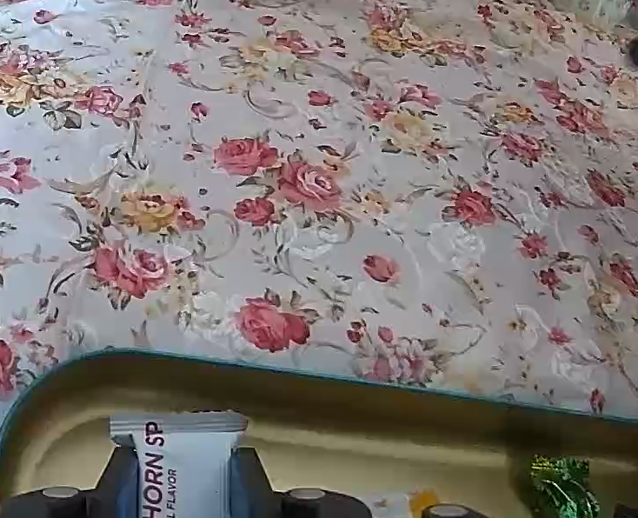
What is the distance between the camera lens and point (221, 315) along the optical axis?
223mm

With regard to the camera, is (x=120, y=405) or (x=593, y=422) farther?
(x=593, y=422)

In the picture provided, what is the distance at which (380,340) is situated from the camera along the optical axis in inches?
9.16

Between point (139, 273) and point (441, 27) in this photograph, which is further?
point (441, 27)

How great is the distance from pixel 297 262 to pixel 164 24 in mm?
170

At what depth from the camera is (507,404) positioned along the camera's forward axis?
220 mm

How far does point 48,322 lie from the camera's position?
20.3 centimetres

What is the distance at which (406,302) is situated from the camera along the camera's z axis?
252 mm

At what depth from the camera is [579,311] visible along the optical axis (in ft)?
0.910

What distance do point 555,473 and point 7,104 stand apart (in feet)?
0.921

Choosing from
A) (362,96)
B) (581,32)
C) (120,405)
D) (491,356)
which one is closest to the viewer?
(120,405)

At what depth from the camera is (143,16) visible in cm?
33.3

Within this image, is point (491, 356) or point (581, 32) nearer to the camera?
point (491, 356)

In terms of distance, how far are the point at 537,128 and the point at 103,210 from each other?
25.4cm

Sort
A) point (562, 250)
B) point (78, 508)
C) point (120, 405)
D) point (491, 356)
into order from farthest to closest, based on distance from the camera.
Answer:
point (562, 250), point (491, 356), point (120, 405), point (78, 508)

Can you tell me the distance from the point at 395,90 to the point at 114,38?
152 mm

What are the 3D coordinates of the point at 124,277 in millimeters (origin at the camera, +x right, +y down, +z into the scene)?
(-69, 6, 225)

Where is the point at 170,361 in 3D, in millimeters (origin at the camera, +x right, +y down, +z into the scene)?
(-45, 31, 191)

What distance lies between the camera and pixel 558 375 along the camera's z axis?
0.250 meters

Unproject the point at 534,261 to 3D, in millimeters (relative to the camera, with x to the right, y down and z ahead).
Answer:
(100, 0, 289)

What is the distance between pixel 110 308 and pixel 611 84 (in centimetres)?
39.8

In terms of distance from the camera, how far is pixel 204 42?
1.082 feet

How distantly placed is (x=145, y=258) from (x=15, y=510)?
15.6 centimetres
